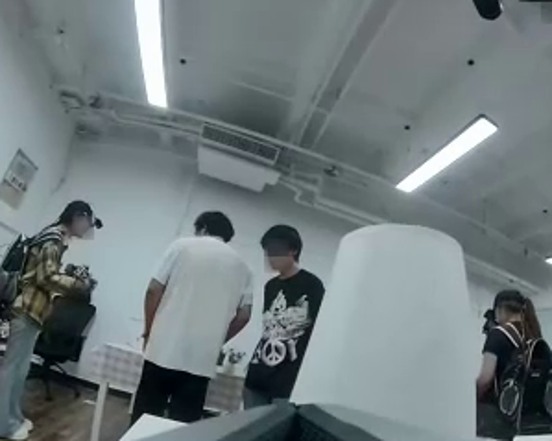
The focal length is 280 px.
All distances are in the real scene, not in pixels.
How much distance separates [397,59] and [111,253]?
141.42 inches

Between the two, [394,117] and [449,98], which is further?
[394,117]

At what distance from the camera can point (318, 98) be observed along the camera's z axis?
259.6 cm

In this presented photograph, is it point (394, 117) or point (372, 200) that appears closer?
point (394, 117)

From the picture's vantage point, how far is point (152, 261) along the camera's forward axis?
3.12m

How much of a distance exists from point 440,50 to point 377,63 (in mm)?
568

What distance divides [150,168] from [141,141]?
0.44 meters

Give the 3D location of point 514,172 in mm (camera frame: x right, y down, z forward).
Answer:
(3035, -755, 2933)

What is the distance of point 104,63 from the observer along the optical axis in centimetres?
257.7

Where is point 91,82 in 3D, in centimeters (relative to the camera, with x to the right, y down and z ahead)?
(-203.4, -159.9, 276.5)

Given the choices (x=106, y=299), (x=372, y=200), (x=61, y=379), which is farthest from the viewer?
(x=372, y=200)

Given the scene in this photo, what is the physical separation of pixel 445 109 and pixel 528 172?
5.116ft

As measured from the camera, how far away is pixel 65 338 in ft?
7.29

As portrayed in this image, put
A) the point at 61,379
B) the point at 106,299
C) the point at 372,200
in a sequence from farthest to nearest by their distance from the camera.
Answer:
the point at 372,200, the point at 106,299, the point at 61,379

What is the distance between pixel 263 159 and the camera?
119.48 inches

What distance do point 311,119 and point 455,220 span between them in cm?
285.5

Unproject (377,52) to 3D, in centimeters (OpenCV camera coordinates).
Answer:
(86.5, -153.3, 228.8)

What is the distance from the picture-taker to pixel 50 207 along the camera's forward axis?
306.0cm

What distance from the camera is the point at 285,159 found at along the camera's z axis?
133.91 inches

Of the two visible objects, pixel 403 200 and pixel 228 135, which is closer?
pixel 228 135

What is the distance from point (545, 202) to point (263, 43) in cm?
429.3

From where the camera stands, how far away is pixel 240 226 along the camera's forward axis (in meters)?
3.46

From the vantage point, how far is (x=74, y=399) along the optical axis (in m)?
1.91
